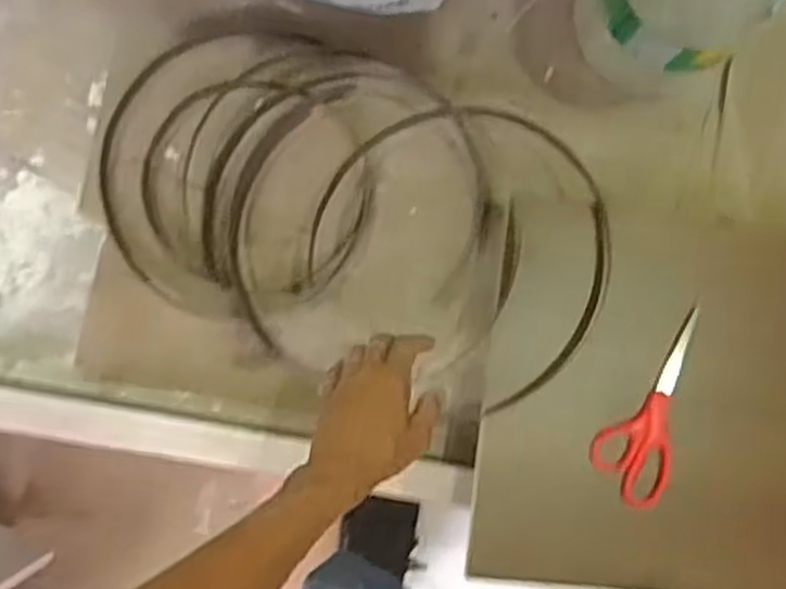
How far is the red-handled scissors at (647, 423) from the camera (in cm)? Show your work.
Opposite edges: (688, 312), (653, 506)
True size parallel to the image plane ≈ 17.8 cm
Size in the image = √((688 − 653)² + (506 − 312)²) = 197 px
Focal length ≈ 860 px
Distance from the camera = focal length × true size / size in the image = 860 × 17.8 / 197 = 77.7 cm
